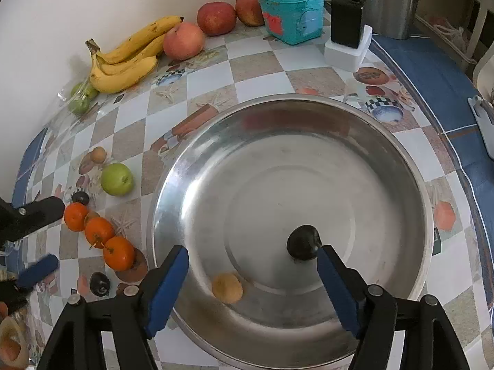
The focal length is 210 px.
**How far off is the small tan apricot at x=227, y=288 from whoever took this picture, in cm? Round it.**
Maybe 15 centimetres.

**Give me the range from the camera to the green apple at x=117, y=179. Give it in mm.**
It's roughly 200 millimetres from the lens.

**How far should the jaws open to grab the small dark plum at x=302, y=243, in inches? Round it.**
I'd estimate 1 inch.

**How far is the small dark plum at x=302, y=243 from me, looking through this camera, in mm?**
It's roughly 148 millimetres from the lens.

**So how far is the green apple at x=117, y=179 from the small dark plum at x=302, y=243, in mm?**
Roughly 199 millimetres in a straight line.

